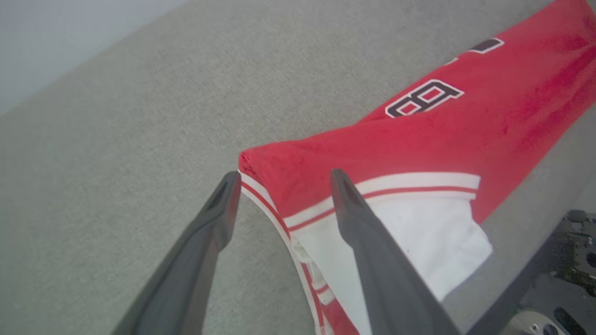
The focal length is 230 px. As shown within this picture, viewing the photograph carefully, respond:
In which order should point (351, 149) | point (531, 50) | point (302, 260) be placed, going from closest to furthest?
point (302, 260) → point (351, 149) → point (531, 50)

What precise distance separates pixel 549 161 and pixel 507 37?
0.458 ft

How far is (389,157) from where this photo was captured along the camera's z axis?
19.7cm

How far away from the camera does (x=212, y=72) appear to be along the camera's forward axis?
257 millimetres

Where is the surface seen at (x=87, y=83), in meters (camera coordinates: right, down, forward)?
(-0.264, -0.095, 0.277)

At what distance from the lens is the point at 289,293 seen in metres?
0.179

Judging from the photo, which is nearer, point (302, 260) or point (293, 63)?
point (302, 260)

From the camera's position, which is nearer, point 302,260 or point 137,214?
point 302,260

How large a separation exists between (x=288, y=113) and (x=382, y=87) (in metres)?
0.101

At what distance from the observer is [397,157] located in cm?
19.7

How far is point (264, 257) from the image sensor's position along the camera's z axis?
0.612ft

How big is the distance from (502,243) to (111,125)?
402mm

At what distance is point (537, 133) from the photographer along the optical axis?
0.705 feet

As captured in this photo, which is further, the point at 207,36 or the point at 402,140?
the point at 207,36

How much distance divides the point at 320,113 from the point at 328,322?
0.580ft

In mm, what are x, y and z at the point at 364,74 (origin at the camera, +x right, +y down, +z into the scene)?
(72, -90, 241)

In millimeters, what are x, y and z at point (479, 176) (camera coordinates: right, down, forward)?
(164, 15, 200)

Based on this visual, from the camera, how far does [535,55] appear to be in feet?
0.757

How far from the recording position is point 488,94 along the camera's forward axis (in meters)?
0.218

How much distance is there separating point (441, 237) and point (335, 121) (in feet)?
0.442

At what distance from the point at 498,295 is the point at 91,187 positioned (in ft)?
1.251

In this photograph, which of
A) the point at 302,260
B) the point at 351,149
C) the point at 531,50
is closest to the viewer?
the point at 302,260

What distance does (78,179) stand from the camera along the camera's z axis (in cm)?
22.3
